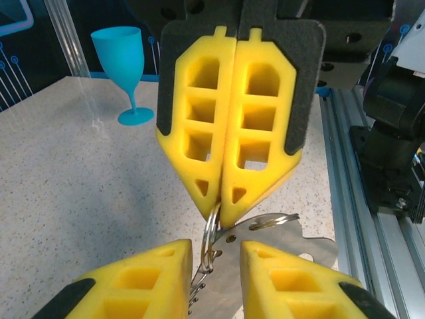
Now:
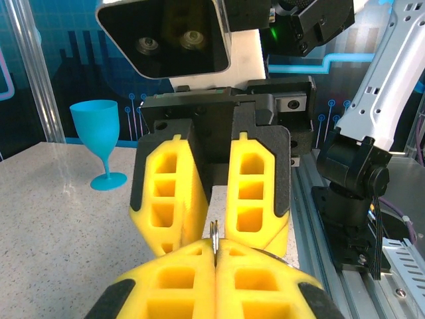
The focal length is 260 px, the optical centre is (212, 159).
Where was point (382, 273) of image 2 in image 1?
[423, 217]
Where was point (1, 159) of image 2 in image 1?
[31, 93]
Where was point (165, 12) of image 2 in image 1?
moved
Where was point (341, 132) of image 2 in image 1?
[398, 63]
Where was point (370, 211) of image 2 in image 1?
[416, 154]
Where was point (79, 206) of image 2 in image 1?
[108, 140]
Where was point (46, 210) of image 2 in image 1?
[78, 143]
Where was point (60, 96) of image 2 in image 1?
[79, 24]
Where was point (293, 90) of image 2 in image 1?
moved
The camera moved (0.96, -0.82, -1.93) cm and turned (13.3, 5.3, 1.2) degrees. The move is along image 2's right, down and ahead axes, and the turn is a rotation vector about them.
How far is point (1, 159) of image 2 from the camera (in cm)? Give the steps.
Match in image 1: (31, 93)
Lens distortion: small
Corrected for the turn = (31, 93) rotated by (-13.3, -5.3, -1.2) degrees = (-2, 156)
Parallax in x = -2 - 1 = -3 px, too small to triangulate
Depth ≈ 66.1 cm
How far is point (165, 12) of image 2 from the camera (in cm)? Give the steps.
Match in image 1: it moved, so can't triangulate
Depth ≈ 8.7 cm
